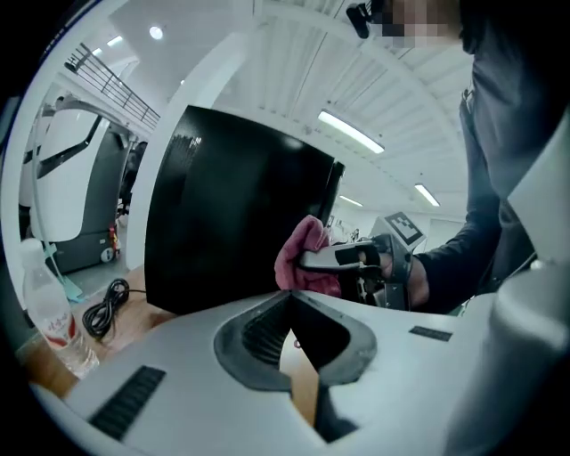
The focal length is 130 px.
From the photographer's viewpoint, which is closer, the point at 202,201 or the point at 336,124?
the point at 202,201

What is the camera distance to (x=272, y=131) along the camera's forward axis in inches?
9.67

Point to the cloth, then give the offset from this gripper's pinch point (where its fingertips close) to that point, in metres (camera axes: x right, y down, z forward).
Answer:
(288, 265), offset (-0.007, 0.004, 0.067)

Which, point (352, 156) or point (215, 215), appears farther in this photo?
point (352, 156)

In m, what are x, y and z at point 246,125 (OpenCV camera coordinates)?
(-0.084, -0.200, 0.232)

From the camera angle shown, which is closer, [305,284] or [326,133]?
[305,284]

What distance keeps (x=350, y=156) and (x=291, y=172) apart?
319.8 centimetres

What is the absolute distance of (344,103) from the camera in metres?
1.54

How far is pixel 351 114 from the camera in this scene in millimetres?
1685

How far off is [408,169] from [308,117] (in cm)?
241.3

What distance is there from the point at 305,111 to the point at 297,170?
2591 millimetres

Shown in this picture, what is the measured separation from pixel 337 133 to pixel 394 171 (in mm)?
1676

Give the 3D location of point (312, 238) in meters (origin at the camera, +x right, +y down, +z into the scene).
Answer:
(0.032, 0.019, 0.170)

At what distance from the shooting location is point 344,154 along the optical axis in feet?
8.99

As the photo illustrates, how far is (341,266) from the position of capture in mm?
161

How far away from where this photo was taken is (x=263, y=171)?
10.27 inches

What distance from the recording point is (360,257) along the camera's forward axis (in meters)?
0.17

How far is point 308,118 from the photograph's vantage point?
214.0 cm
